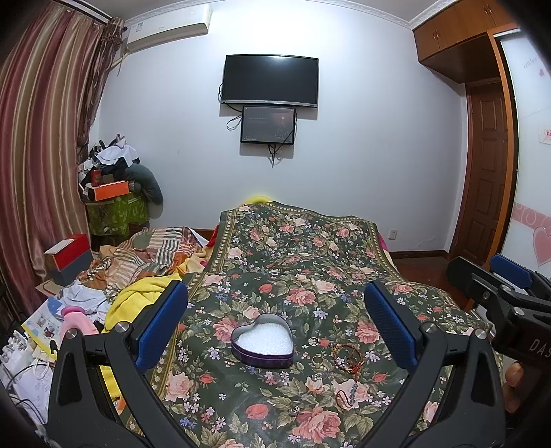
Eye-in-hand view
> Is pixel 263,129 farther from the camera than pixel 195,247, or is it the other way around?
Of pixel 263,129 and pixel 195,247, the one sitting further away is pixel 263,129.
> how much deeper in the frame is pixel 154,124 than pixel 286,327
Taking pixel 286,327 as the reference, pixel 154,124 is farther away by 114 cm.
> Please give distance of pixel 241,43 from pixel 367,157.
Measured point to point, pixel 241,43 and pixel 367,157 are 145 cm apart.
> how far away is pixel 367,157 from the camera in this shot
From the lens, pixel 367,157 is about 160 cm away.
